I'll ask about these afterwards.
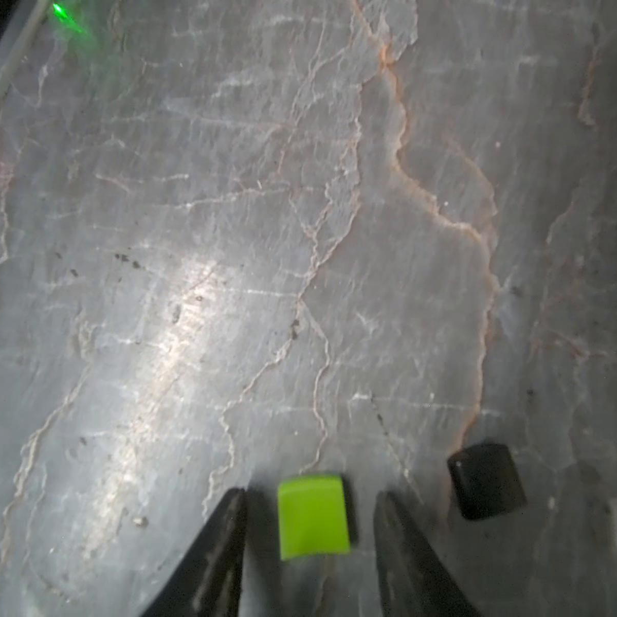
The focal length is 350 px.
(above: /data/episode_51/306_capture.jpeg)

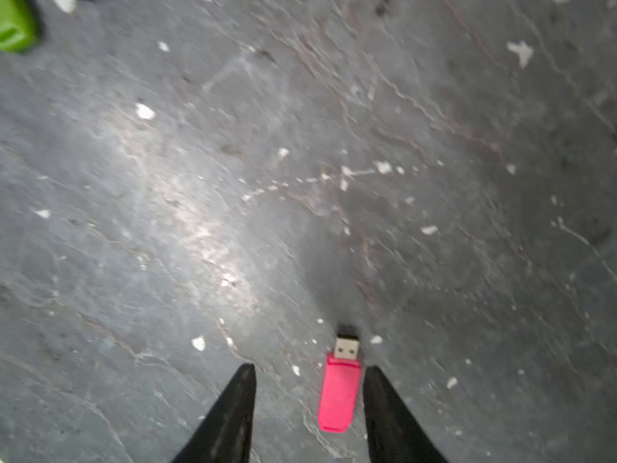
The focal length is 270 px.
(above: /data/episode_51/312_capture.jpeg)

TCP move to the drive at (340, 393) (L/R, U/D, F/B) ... right: 1 centimetre / down: 5 centimetres / forward: 3 centimetres
